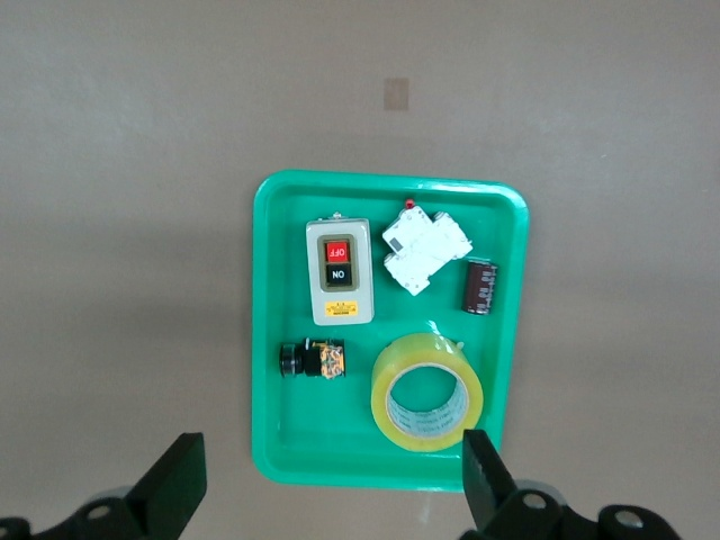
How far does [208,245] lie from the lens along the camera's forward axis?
448 millimetres

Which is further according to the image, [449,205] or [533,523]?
[449,205]

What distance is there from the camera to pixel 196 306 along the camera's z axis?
1.515ft

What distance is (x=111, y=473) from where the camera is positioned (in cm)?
50.3

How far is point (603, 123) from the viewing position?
42.1 cm

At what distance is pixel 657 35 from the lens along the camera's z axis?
1.330ft

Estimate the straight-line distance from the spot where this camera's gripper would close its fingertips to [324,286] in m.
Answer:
0.248

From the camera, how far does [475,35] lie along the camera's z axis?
407 millimetres

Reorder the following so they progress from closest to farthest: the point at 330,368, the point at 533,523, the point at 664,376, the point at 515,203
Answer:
the point at 533,523, the point at 515,203, the point at 330,368, the point at 664,376

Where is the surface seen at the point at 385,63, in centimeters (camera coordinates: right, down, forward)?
(2.1, -20.1, 41.2)

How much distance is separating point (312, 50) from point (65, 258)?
0.330 m

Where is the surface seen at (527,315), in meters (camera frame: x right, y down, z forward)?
(0.174, 0.043, 0.462)

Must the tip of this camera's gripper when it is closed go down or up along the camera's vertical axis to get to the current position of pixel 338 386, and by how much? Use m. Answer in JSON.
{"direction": "down", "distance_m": 0.060}

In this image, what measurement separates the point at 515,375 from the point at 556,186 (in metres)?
0.205

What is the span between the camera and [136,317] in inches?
18.31

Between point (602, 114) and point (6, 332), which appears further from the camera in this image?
point (6, 332)

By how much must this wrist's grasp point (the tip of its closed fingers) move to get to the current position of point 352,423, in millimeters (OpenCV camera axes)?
(-2, 105, 324)

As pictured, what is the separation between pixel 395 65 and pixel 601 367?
0.382 m

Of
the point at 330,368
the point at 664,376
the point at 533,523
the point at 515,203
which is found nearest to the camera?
the point at 533,523

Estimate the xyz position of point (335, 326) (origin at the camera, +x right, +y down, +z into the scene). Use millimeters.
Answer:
(-30, 55, 465)

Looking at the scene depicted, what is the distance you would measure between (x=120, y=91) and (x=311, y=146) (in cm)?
19.1

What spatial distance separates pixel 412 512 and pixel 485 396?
0.173 metres

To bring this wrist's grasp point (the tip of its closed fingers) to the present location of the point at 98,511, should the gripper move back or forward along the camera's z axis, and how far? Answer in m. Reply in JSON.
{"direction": "back", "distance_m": 0.062}

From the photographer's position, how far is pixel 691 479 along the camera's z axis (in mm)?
500

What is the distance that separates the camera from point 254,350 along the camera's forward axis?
1.443 feet

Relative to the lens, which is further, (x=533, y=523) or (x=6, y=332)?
(x=6, y=332)

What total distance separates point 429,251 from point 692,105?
292 mm
